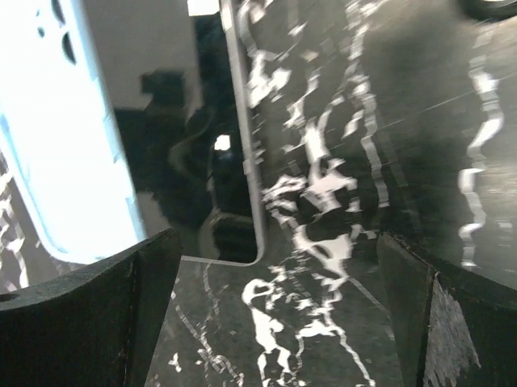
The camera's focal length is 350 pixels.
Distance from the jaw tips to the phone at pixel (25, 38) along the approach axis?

0.091 m.

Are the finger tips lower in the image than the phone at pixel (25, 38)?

Yes.

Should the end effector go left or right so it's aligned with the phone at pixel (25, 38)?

Left.

